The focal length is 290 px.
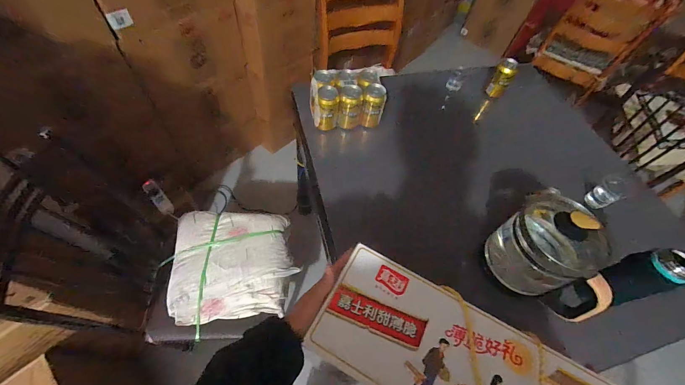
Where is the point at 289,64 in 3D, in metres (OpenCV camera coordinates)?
(-0.256, -0.617, 1.412)

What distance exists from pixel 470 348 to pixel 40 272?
0.901m

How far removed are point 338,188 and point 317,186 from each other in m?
0.074

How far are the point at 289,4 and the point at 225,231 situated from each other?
0.964 meters

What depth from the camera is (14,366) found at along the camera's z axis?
0.736 m

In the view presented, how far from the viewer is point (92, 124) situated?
3.474 ft

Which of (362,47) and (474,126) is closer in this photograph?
(474,126)

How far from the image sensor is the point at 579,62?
185.7 centimetres

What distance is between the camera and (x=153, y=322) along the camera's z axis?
86.9 cm

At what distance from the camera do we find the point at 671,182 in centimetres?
182.7

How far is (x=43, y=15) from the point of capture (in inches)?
32.07

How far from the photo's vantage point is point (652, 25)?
5.515 ft

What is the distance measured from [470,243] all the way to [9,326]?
115.4cm

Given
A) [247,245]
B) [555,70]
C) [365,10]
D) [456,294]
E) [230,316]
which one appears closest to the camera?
[456,294]

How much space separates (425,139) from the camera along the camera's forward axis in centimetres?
110.2

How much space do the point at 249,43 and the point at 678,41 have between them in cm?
238.0

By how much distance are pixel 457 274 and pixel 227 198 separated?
124.4 cm

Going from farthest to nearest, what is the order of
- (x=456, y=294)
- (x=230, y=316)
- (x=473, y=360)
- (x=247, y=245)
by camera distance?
1. (x=247, y=245)
2. (x=230, y=316)
3. (x=456, y=294)
4. (x=473, y=360)

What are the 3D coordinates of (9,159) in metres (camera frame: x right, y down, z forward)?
(-0.994, -0.098, 0.872)

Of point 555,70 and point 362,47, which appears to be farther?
point 555,70

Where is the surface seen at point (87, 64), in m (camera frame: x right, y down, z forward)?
(-0.839, -0.420, 0.961)

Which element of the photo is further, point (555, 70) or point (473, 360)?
point (555, 70)

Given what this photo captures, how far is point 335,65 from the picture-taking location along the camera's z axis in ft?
5.610
